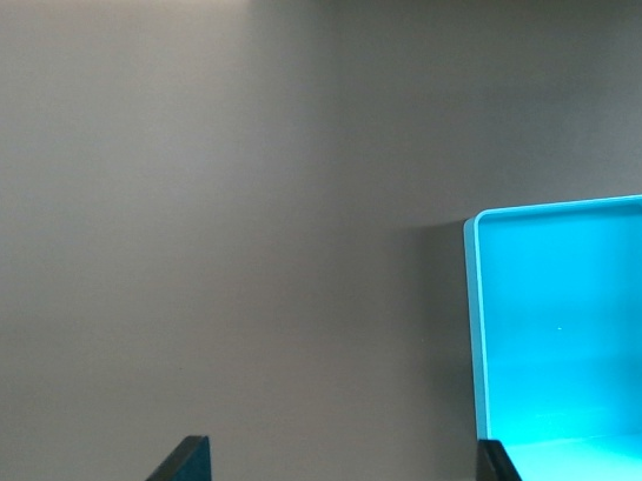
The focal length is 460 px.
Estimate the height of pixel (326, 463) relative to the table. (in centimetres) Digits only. 0.0
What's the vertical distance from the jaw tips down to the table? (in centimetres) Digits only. 39.5
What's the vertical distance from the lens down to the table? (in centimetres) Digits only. 54.9
